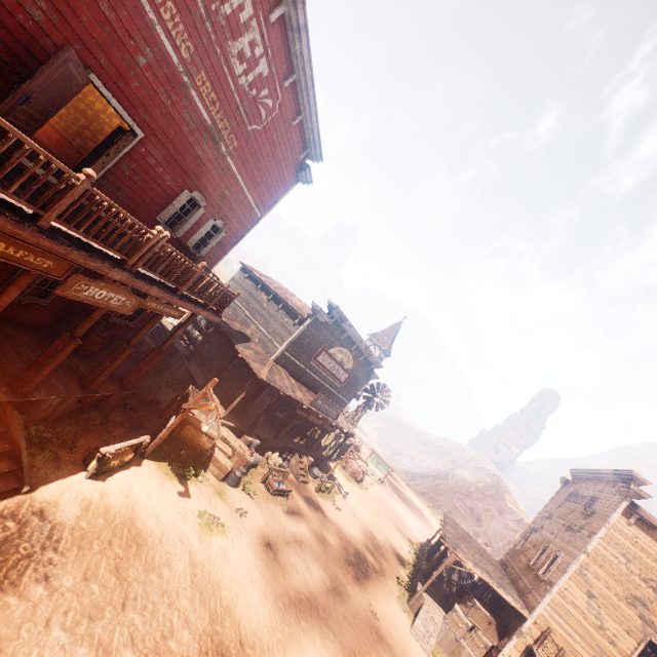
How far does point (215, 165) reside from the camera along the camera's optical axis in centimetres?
1096

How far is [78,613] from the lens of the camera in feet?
19.4

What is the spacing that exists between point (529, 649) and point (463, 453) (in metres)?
69.5

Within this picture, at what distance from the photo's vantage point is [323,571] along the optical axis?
529 inches

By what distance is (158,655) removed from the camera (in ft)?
20.8

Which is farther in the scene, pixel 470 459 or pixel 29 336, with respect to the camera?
pixel 470 459

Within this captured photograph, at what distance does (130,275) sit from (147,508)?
653cm

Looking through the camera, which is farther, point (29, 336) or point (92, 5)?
point (29, 336)

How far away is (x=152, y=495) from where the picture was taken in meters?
9.59

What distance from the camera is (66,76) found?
582 cm

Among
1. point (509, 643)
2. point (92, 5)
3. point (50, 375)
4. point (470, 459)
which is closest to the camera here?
point (92, 5)

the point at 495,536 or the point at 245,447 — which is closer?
the point at 245,447

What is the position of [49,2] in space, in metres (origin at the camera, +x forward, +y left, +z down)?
(5.60, 4.75, -5.55)

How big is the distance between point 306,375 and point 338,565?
384 inches

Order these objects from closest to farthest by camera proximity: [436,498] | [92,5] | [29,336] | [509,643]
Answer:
[92,5], [29,336], [509,643], [436,498]

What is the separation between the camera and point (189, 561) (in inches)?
343

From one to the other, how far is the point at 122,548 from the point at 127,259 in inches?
259

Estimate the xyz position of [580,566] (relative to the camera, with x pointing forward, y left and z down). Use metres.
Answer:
(15.44, -11.84, 11.17)

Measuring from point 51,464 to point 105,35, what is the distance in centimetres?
943

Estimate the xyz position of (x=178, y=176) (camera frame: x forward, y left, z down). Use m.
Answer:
(10.13, 4.64, -4.70)

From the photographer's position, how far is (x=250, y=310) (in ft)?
66.9

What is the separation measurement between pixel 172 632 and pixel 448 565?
14.8 metres

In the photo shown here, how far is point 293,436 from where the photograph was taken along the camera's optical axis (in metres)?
22.1
